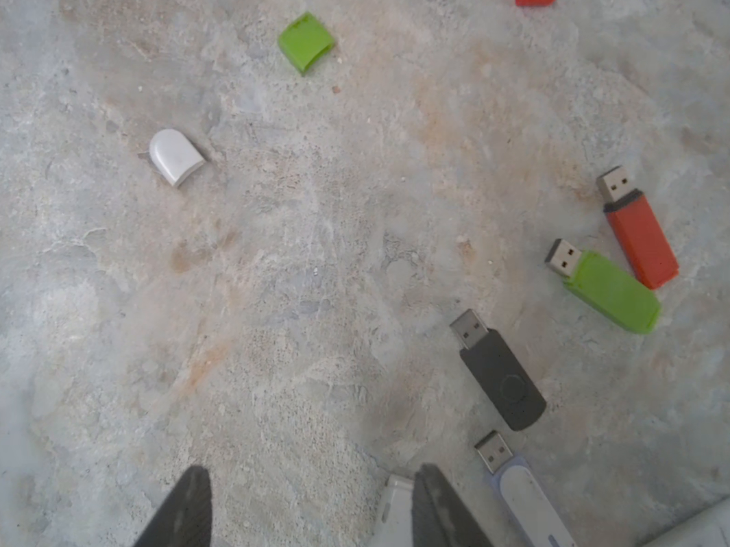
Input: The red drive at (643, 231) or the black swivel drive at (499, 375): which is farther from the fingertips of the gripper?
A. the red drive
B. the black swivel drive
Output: A
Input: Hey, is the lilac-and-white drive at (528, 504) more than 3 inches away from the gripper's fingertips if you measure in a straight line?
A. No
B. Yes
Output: B
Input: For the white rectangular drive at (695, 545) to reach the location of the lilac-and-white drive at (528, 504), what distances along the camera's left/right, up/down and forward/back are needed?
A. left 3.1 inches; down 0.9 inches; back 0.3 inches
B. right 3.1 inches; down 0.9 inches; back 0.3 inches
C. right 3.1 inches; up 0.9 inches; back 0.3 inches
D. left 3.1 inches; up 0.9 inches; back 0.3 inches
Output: D
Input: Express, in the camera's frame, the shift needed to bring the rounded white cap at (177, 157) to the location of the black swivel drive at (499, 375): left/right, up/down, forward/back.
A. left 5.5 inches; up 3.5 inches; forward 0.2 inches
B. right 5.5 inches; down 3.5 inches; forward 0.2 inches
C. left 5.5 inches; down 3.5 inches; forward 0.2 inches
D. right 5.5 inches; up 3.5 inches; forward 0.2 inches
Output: B
